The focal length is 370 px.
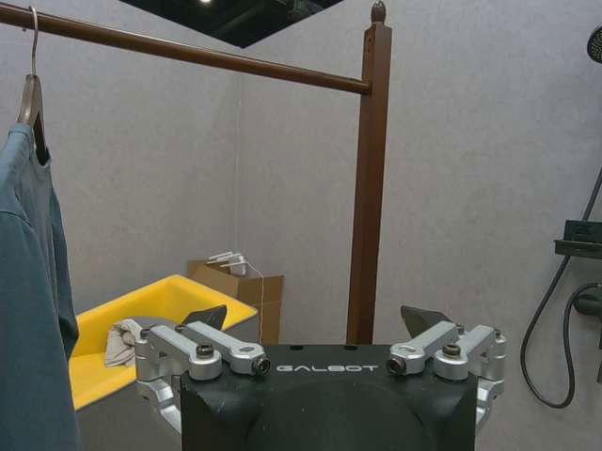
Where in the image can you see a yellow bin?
(179, 296)

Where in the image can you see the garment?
(33,310)

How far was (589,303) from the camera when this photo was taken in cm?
100.6

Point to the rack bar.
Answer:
(198, 55)
